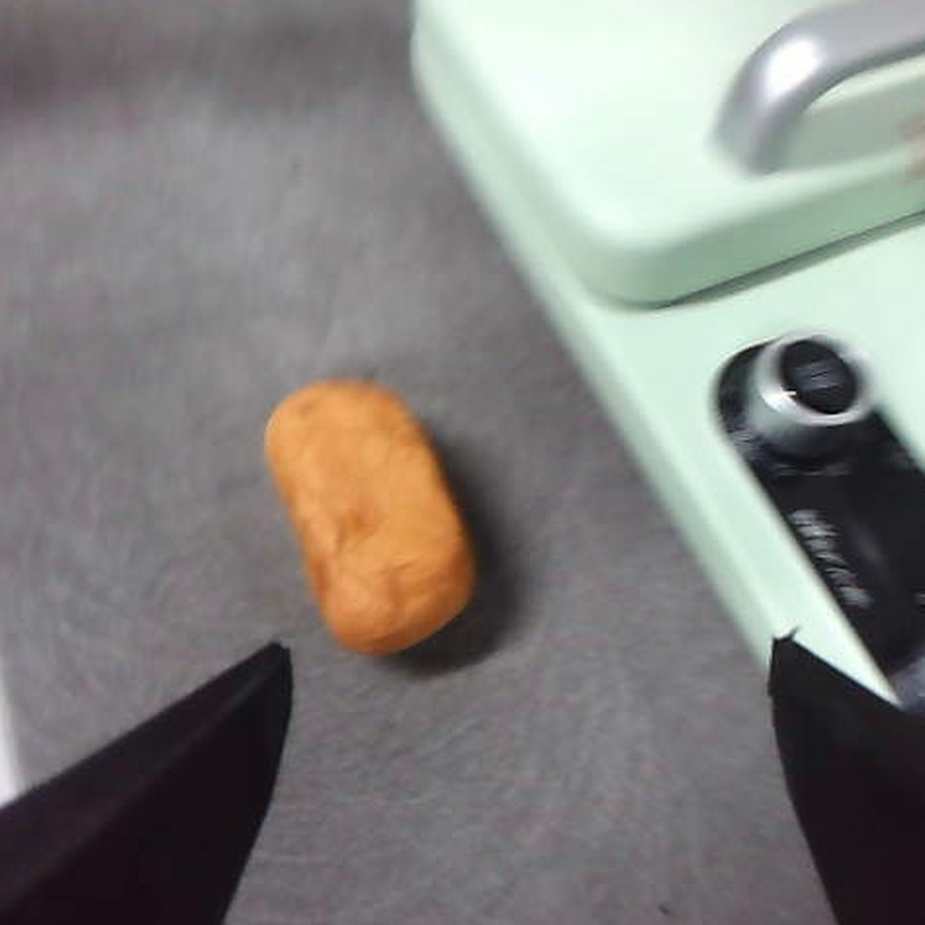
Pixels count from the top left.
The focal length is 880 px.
(1) Tell me the sideways offset of the chrome handle relative to the end effector. Give it in cm.
Solution: right by 9.1
(2) Tell me the sideways offset of the potato relative to the end effector. Give it in cm.
Solution: left by 5.3
(3) Estimate the distance from the camera to the chrome handle. Give it in cm.
Solution: 24.9
(4) find the forward offset of the potato from the fingertips along the approach axis
Give it in cm.
Solution: 14.0
